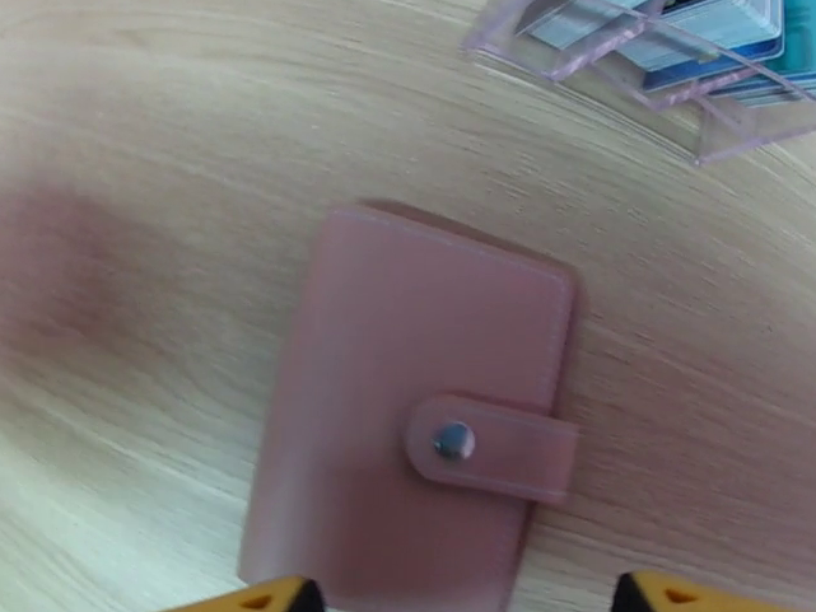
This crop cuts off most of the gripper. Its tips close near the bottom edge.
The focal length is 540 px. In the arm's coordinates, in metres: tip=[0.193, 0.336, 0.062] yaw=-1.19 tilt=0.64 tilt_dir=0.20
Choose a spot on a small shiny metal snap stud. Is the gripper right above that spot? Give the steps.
Small shiny metal snap stud: pixel (452, 440)
Spot straight below the gripper: (448, 548)
Offset right in the image: about 0.001 m
Offset up in the image: about 0.029 m
Image right, in the arm's axes = (cos(yaw), sin(yaw)) = (cos(-1.19), sin(-1.19)) = (0.372, -0.928)
Image up, in the arm's axes = (-sin(yaw), cos(yaw)) = (0.928, 0.372)
Move = offset right * image right + offset up * image up = 0.001 * (0.372, -0.928) + 0.029 * (0.928, 0.372) = (0.027, 0.010) m
New position = tip + move = (0.193, 0.336) + (0.027, 0.010) = (0.220, 0.346) m
Distance to move = sqrt(0.027^2 + 0.010^2) = 0.029 m
Lined up (within 0.02 m)? 0.029 >= 0.02, so no
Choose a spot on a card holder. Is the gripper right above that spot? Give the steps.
Card holder: pixel (414, 447)
Spot straight below the gripper: (448, 548)
Offset right in the image: about -0.009 m
Offset up in the image: about 0.027 m
Image right, in the arm's axes = (cos(yaw), sin(yaw)) = (cos(-1.19), sin(-1.19)) = (0.372, -0.928)
Image up, in the arm's axes = (-sin(yaw), cos(yaw)) = (0.928, 0.372)
Move = offset right * image right + offset up * image up = -0.009 * (0.372, -0.928) + 0.027 * (0.928, 0.372) = (0.022, 0.018) m
New position = tip + move = (0.193, 0.336) + (0.022, 0.018) = (0.215, 0.354) m
Distance to move = sqrt(0.022^2 + 0.018^2) = 0.028 m
Lined up (within 0.02 m)? 0.028 >= 0.02, so no
